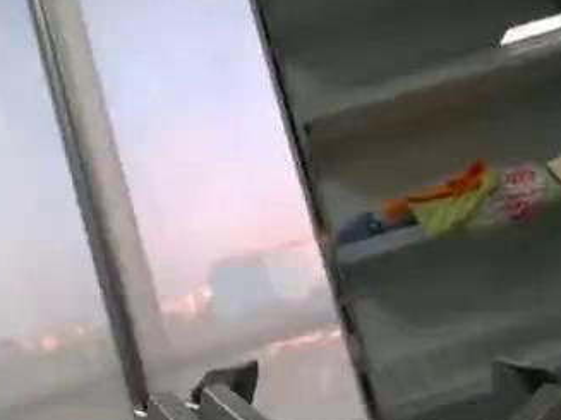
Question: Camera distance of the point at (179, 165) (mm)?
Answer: Maybe 1903 mm.

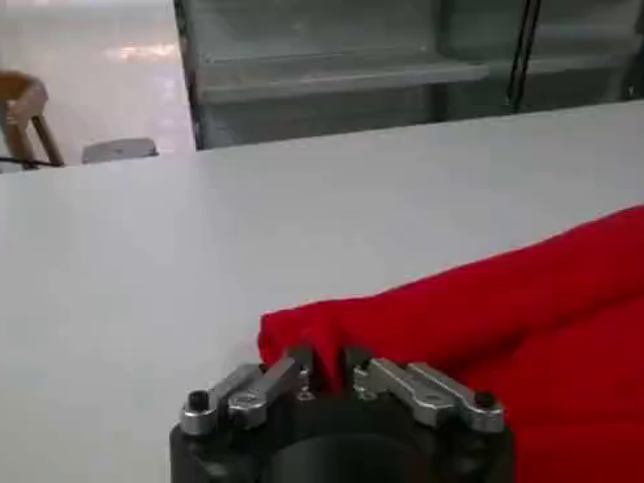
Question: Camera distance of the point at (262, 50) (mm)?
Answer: Maybe 1499 mm.

